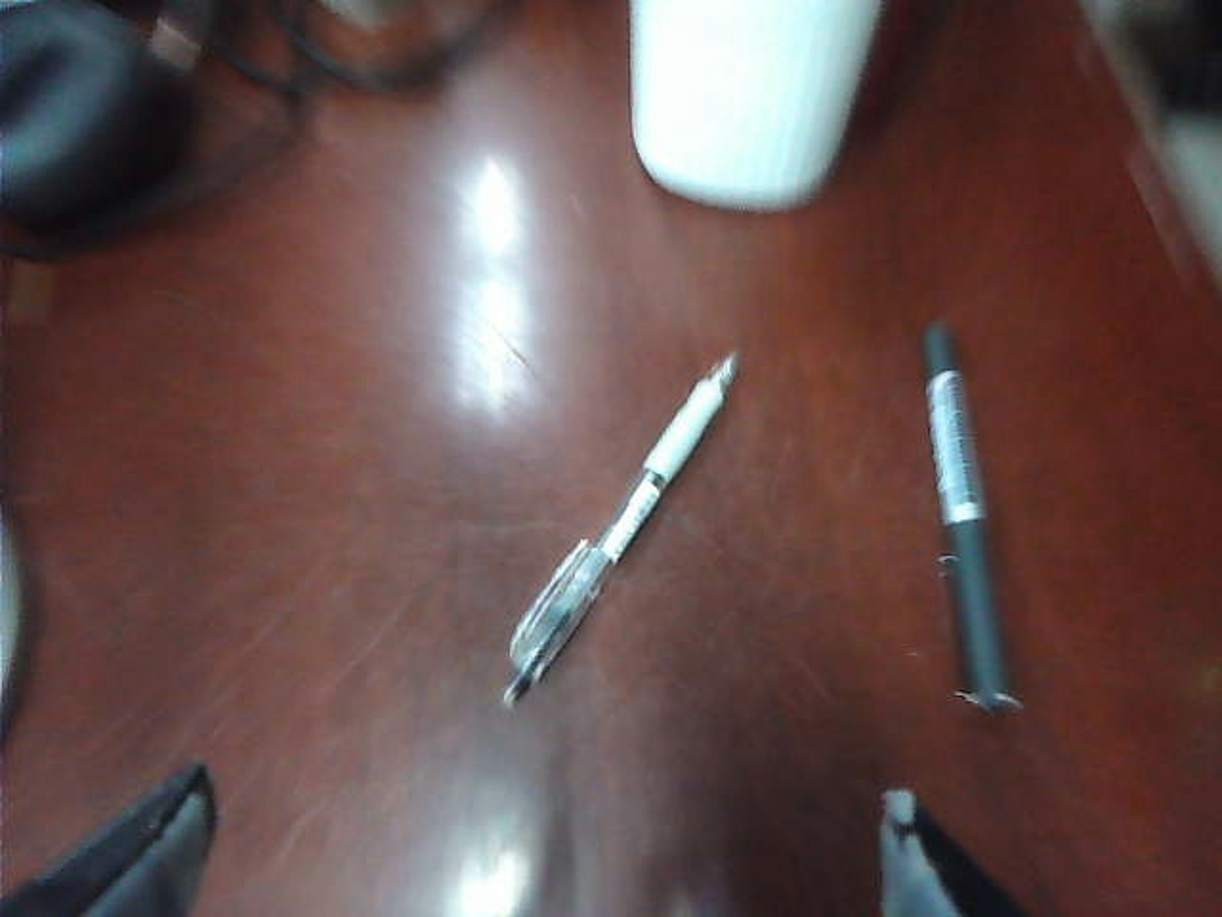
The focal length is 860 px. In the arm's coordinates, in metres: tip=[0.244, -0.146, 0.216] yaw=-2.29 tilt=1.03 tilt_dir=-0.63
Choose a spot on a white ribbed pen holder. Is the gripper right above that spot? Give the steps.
White ribbed pen holder: at (745, 85)
Spot straight below the gripper: (666, 898)
Offset right in the picture ≈ 0.032 m
Offset up in the picture ≈ 0.254 m
Picture right, in the arm's axes = (cos(yaw), sin(yaw)) = (cos(-2.29), sin(-2.29)) = (-0.659, -0.752)
Picture up, in the arm's axes = (-sin(yaw), cos(yaw)) = (0.752, -0.659)
Move = offset right × picture right + offset up × picture up = 0.032 × (-0.659, -0.752) + 0.254 × (0.752, -0.659) = (0.170, -0.191) m
Target = tip + move = (0.244, -0.146) + (0.170, -0.191) = (0.414, -0.337) m
Length of the move = √(0.170² + (-0.191)²) = 0.256 m
Lined up (within 0.02 m)? 0.256 ≥ 0.02, so no
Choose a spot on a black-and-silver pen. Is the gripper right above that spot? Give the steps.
Black-and-silver pen: at (961, 495)
Spot straight below the gripper: (666, 898)
Offset right in the picture ≈ 0.100 m
Offset up in the picture ≈ 0.123 m
Picture right, in the arm's axes = (cos(yaw), sin(yaw)) = (cos(-2.29), sin(-2.29)) = (-0.659, -0.752)
Picture up, in the arm's axes = (-sin(yaw), cos(yaw)) = (0.752, -0.659)
Move = offset right × picture right + offset up × picture up = 0.100 × (-0.659, -0.752) + 0.123 × (0.752, -0.659) = (0.027, -0.156) m
Target = tip + move = (0.244, -0.146) + (0.027, -0.156) = (0.271, -0.302) m
Length of the move = √(0.027² + (-0.156)²) = 0.158 m
Lined up (within 0.02 m)? 0.158 ≥ 0.02, so no
